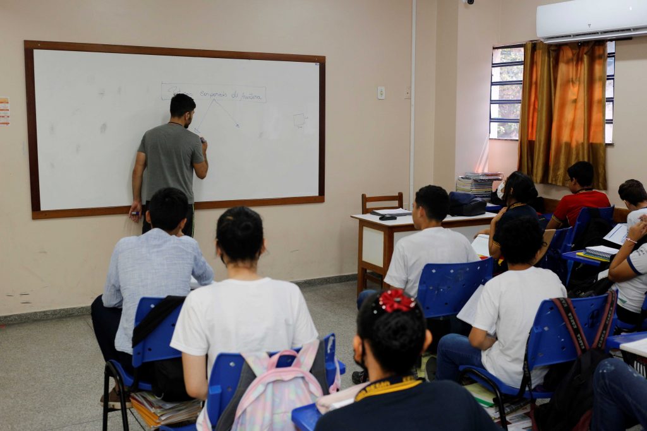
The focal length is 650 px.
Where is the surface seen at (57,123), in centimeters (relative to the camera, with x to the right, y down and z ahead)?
(-192, -67, 467)

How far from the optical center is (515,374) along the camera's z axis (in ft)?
7.91

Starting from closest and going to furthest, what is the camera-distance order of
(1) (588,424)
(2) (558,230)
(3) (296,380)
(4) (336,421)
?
1. (4) (336,421)
2. (3) (296,380)
3. (1) (588,424)
4. (2) (558,230)

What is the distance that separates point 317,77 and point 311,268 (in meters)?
1.70

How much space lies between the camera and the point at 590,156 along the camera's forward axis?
5344 millimetres

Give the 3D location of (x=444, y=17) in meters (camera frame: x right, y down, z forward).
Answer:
(1.14, -1.87, 6.12)

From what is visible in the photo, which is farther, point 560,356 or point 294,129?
point 294,129

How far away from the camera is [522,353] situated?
7.88 ft

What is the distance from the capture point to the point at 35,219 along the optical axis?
470cm

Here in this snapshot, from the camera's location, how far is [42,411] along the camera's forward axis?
3.34 metres

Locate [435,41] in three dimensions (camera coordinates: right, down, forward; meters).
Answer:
(1.08, -1.68, 6.25)

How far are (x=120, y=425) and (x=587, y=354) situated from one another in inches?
86.6

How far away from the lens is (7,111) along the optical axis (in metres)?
4.53

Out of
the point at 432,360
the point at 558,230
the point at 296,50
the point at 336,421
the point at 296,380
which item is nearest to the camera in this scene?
the point at 336,421

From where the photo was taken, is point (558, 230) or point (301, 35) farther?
point (301, 35)

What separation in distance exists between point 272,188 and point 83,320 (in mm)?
1845

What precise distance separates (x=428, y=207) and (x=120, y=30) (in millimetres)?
2855

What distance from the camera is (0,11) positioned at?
443 cm

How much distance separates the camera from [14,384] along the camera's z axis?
3689 mm

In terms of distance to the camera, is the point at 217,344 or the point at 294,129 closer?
the point at 217,344

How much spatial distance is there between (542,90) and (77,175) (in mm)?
3921

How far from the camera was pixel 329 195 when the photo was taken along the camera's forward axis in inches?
231

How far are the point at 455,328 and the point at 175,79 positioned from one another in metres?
3.03
